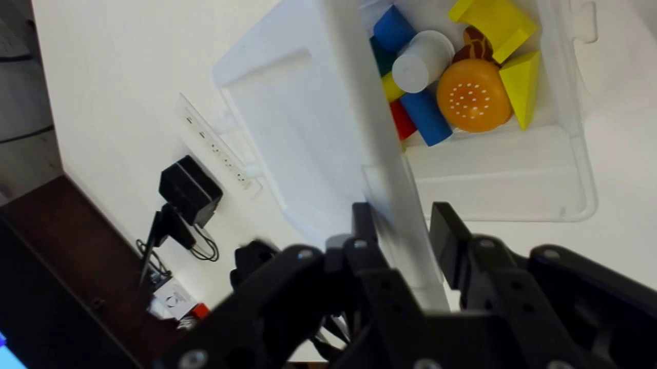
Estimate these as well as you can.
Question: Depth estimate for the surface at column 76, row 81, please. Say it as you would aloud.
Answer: one hundred centimetres

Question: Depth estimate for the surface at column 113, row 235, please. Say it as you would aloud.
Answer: one hundred sixty-two centimetres

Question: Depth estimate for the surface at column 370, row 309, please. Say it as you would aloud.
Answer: nine centimetres

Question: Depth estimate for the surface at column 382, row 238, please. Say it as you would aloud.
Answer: eighteen centimetres

